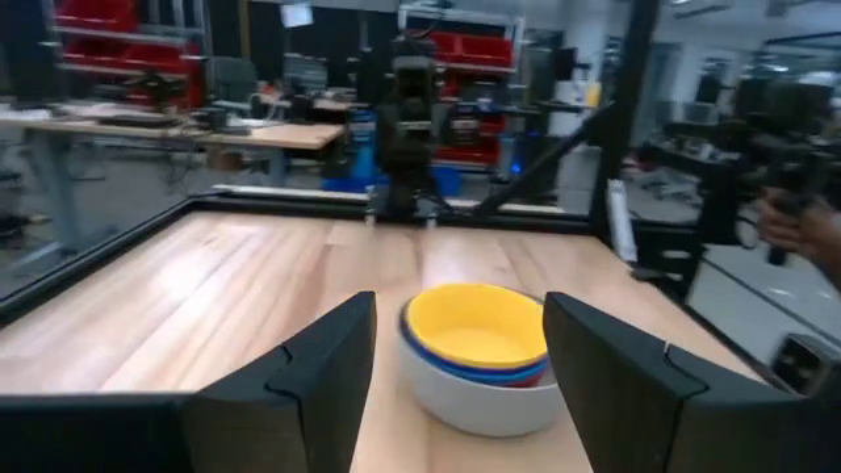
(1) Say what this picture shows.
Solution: A gripper's two dark fingers are on either side of a nested stack of colorful bowls on a wooden table, with a workshop-like room behind.
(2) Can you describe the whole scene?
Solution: A nested stack of bowls, with a yellow one on top and a white one on the outside, sits on a light wooden table between two dark gripper fingers. Behind the table is a blurry lab or workshop with desks, red bins on shelves and various equipment. Part of a person's hand holding a dark object can be seen at the right.
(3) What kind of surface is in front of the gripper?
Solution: It is a light wooden tabletop with a dark frame around its edges.
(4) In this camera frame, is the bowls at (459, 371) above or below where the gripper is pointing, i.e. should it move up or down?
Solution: Seen from the hand camera, aiming at the bowls at (459, 371) calls for a shift down.
